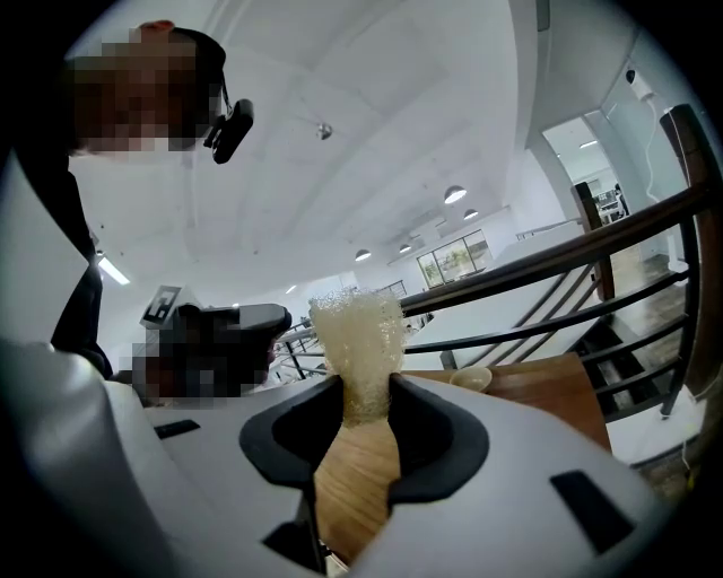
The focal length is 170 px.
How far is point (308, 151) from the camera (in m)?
2.365
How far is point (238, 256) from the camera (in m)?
3.918
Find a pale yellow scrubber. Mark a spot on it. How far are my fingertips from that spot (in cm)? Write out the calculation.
Where the fingertips would meet: at (354, 373), depth ≈ 10.7 cm
Pale yellow scrubber: at (359, 327), depth ≈ 10.7 cm
Ahead = object depth − fingertip depth = 10.7 − 10.7 = 0.0 cm
Right of the fingertips ≈ 0.4 cm
Down from the fingertips ≈ -3.1 cm
Distance = √(ahead² + right² + down²) = √(0.0² + 0.4² + (-3.1)²) = 3.1 cm
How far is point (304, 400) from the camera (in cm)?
7.2
